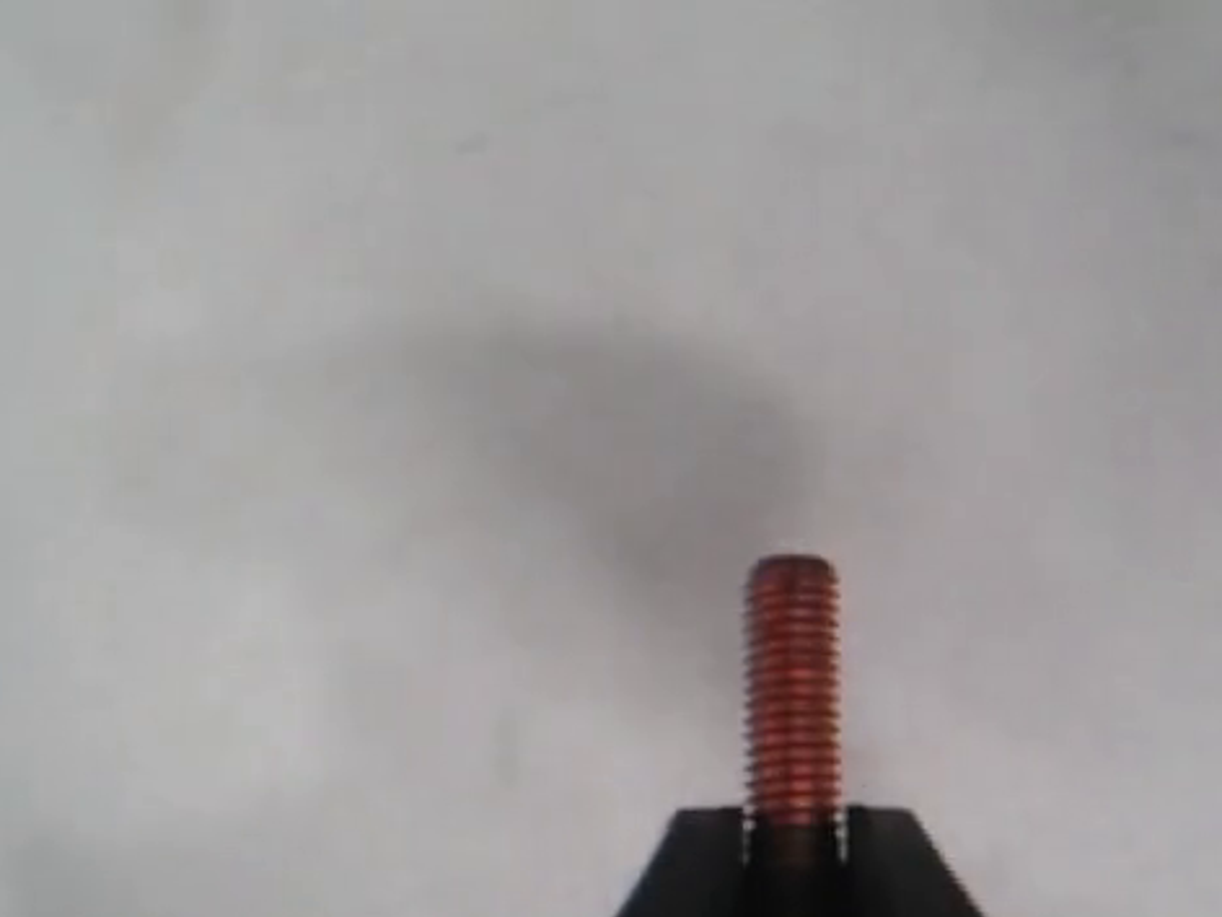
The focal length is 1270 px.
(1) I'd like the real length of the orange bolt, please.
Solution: 2.3 centimetres end to end.
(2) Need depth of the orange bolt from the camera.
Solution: It's 10.8 centimetres away.
